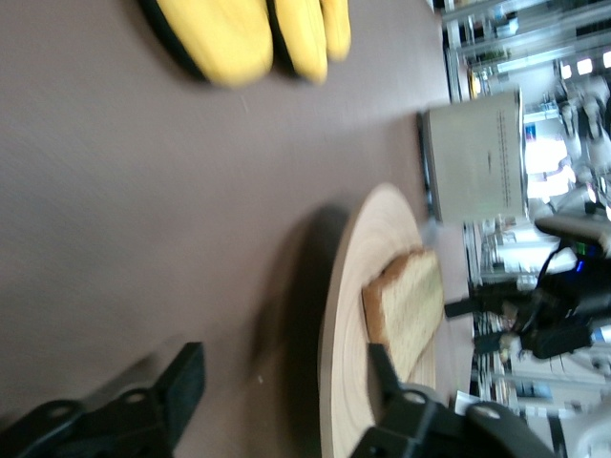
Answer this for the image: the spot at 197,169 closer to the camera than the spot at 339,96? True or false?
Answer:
true
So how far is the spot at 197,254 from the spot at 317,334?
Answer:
13.6 centimetres
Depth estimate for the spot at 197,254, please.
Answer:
About 17.7 centimetres from the camera.
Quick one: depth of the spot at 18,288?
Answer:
It's about 11.1 centimetres away.
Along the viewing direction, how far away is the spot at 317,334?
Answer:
Approximately 28.0 centimetres.
